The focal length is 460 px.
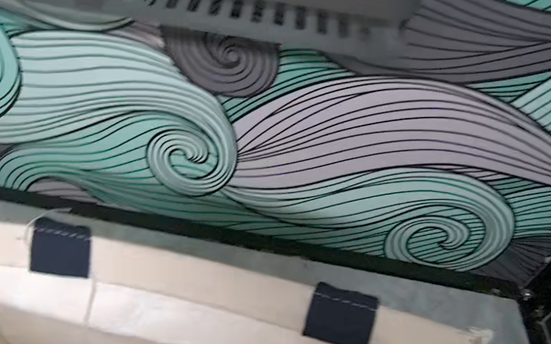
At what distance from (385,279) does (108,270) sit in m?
0.42

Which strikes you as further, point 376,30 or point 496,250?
point 496,250

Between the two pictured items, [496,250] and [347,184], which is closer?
[347,184]

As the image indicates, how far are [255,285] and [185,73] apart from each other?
0.29 m

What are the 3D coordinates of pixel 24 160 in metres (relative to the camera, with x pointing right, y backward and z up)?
(-0.342, -0.584, 0.015)

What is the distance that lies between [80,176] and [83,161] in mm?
27

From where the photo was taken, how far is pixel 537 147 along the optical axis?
53.8 cm

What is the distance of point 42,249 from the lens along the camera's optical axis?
0.910 ft

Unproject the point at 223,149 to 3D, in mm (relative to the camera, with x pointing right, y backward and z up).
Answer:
(-66, -564, 24)

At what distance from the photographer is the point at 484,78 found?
491 mm

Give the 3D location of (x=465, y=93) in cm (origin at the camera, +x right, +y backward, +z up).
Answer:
(18.2, -50.3, 7.0)

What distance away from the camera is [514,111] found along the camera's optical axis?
1.683 ft

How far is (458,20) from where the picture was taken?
1.498 ft

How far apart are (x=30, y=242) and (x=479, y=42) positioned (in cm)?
41.8

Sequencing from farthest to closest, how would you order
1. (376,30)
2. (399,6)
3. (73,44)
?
(73,44), (376,30), (399,6)

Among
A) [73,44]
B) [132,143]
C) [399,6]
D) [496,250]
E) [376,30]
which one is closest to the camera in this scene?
[399,6]

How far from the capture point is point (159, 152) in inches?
22.41

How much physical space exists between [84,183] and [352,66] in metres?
0.37

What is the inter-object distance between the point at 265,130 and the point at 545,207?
1.080 ft

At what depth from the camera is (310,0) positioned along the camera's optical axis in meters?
0.28

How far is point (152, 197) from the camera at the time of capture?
0.61 m

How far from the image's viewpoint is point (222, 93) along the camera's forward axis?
0.52 meters
